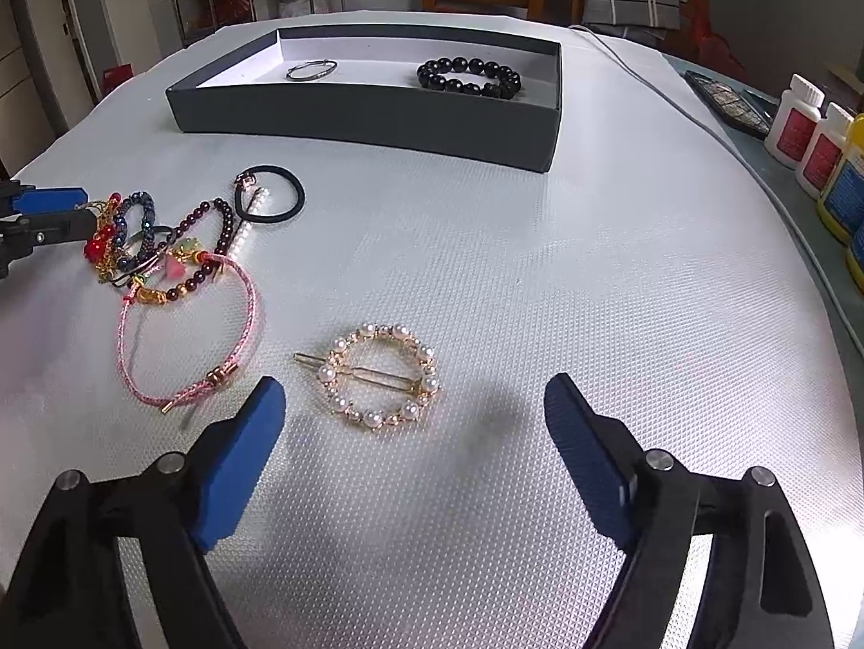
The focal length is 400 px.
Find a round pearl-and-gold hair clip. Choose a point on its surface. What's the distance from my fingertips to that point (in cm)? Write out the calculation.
Where the fingertips would meet: at (414, 390), depth ≈ 12.9 cm
Round pearl-and-gold hair clip: at (331, 368), depth ≈ 12.9 cm
Ahead = object depth − fingertip depth = 12.9 − 12.9 = 0.0 cm
Right of the fingertips ≈ -2.8 cm
Down from the fingertips ≈ -0.7 cm
Distance = √(ahead² + right² + down²) = √(0.0² + (-2.8)² + (-0.7)²) = 2.9 cm
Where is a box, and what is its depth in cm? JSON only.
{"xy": [371, 100], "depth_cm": 21.3}
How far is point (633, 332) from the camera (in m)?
0.14
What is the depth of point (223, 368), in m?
0.13
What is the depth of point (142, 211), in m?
0.21
